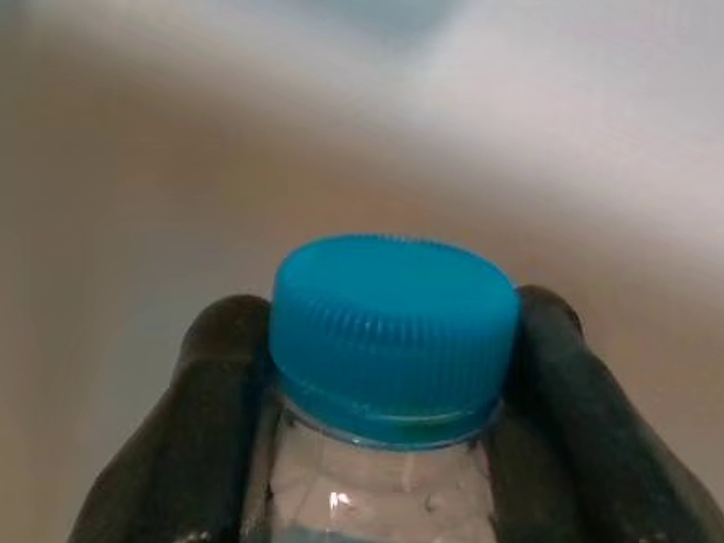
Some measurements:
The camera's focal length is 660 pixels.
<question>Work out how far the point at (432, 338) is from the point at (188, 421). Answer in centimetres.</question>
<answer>Around 2.7 cm.</answer>
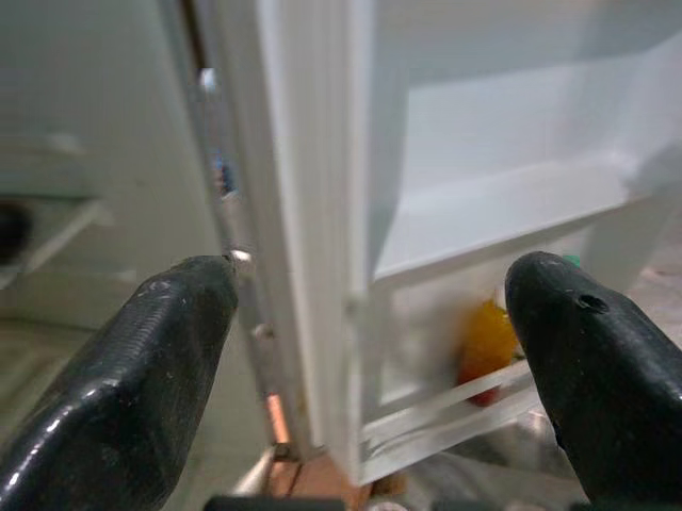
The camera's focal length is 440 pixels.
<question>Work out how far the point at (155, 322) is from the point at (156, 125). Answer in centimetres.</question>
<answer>Around 25.9 cm.</answer>
